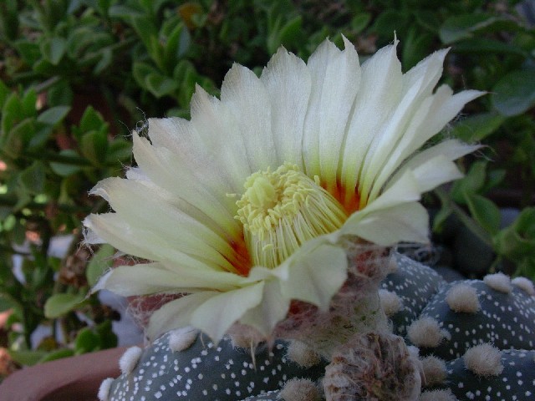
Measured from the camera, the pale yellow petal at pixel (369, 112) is 15 cm away.
